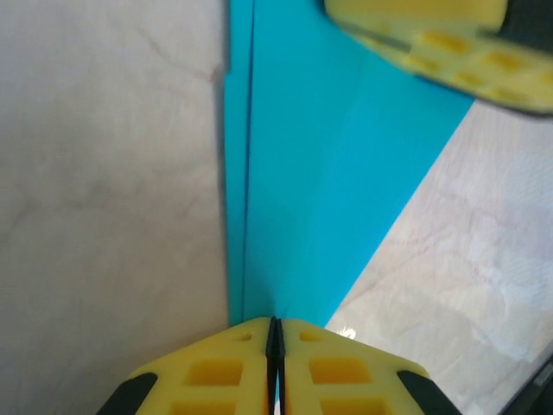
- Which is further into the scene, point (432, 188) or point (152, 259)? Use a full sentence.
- When point (432, 188) and point (152, 259) are compared by camera distance, the farther is point (432, 188).
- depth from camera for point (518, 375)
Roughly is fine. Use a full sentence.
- The distance from the camera to point (518, 375) comes out to 28cm.
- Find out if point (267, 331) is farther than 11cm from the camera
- no
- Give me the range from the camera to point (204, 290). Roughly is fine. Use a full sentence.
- Point (204, 290) lies at roughly 8cm from the camera.
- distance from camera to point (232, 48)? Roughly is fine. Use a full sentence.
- The depth of point (232, 48) is 7cm.
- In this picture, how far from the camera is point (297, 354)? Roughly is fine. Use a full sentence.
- Looking through the camera, point (297, 354) is about 7cm away.
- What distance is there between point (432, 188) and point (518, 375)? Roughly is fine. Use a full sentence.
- From point (432, 188) to point (518, 375) it is 26cm.
